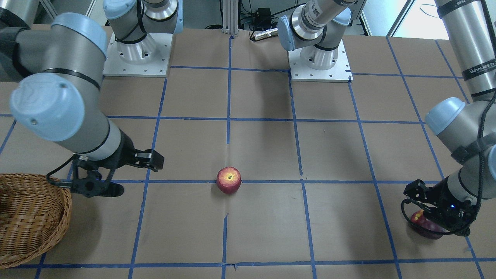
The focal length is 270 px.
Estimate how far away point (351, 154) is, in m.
0.925
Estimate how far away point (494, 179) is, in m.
0.467
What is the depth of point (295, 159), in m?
0.903
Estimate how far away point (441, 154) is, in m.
0.937
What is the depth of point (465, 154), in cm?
49.9
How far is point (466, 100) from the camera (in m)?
1.062
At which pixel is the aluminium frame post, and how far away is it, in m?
(230, 8), 1.092 m
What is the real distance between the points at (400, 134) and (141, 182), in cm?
90.6
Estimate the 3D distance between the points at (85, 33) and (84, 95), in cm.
9.9
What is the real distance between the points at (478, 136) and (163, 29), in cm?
93.4
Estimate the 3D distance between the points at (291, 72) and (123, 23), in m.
0.630
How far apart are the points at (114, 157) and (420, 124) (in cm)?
101.7
